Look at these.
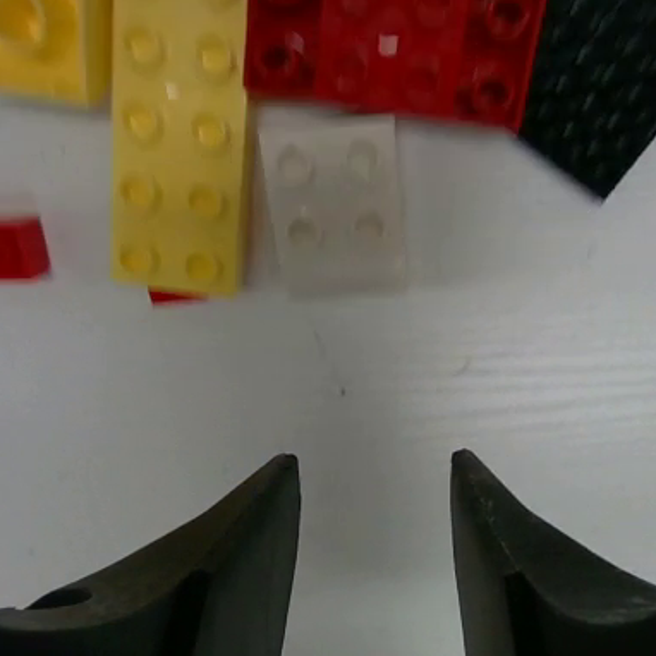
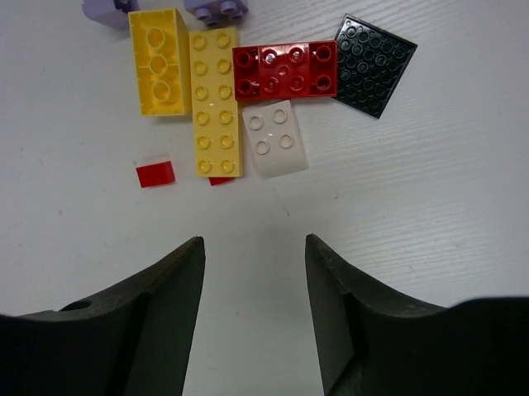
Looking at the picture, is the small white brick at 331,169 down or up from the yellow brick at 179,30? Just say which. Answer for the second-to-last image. Down
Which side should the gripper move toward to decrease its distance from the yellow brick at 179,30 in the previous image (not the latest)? Left
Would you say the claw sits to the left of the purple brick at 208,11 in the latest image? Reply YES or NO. NO
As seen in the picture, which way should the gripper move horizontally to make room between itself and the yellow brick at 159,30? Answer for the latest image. Right
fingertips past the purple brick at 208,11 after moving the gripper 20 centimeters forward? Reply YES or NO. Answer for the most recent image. YES
